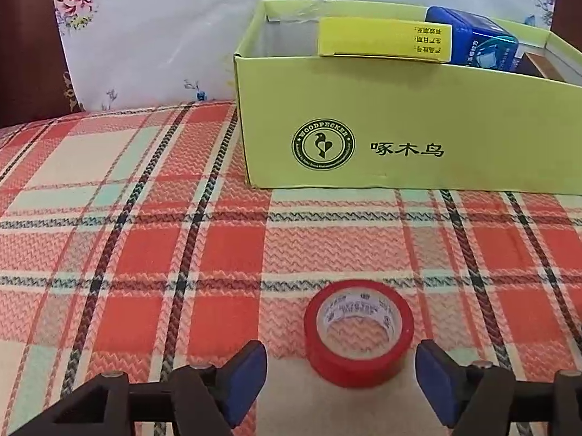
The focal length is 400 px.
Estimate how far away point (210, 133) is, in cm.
29.4
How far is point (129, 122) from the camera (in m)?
0.31
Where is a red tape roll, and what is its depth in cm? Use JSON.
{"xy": [378, 302], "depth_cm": 17.8}
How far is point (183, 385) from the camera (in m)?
0.09
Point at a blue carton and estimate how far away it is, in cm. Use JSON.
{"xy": [481, 43], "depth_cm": 24.1}
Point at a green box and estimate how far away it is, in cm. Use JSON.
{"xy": [312, 114], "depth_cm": 21.4}
